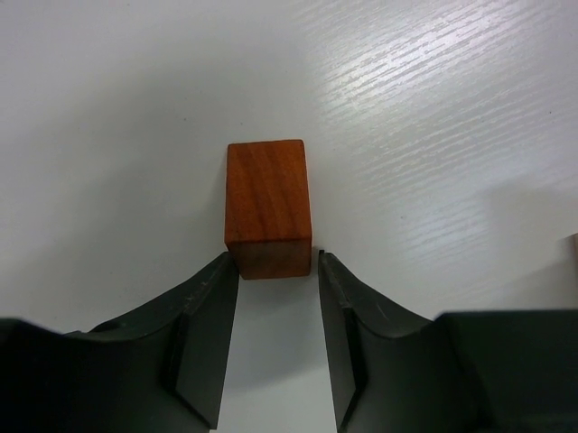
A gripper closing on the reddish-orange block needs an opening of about 29 mm.
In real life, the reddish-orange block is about 56 mm long.
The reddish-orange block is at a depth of 124 mm.
